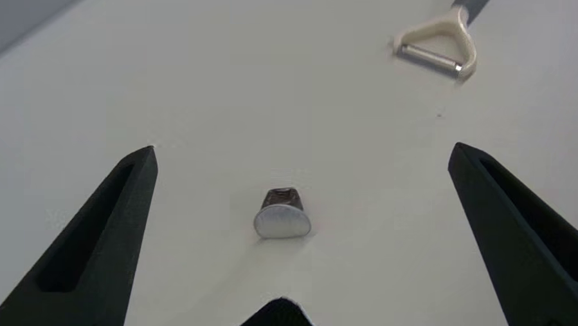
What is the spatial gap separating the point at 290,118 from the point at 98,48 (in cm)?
22.1

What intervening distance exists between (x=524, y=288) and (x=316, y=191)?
0.678 feet

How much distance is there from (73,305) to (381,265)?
21.4 cm

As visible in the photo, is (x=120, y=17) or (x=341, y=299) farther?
(x=120, y=17)

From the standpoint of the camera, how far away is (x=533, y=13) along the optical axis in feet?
1.146

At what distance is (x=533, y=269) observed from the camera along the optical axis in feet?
0.276

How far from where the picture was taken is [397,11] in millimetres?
374

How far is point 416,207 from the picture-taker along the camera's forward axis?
0.274m

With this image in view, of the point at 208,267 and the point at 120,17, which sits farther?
the point at 120,17

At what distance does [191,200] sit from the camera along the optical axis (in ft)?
0.989

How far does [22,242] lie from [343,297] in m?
0.241

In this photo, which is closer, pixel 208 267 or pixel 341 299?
pixel 341 299

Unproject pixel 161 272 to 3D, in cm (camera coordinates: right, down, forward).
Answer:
(-8.6, 7.4, 27.5)

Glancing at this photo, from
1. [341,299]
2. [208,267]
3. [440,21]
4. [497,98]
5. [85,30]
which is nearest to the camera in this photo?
[341,299]

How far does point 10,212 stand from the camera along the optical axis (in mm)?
319

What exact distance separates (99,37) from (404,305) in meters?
0.378

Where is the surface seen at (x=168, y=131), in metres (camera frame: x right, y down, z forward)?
(-0.100, -0.026, 0.340)

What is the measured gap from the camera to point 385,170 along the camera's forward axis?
29.2 cm

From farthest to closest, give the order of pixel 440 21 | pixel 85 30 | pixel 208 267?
pixel 85 30, pixel 440 21, pixel 208 267

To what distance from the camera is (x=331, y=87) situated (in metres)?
0.339

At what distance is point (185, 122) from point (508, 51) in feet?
0.865

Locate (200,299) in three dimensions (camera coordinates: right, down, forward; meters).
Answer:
(-0.056, 0.088, 0.261)

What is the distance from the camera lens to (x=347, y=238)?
0.270 meters
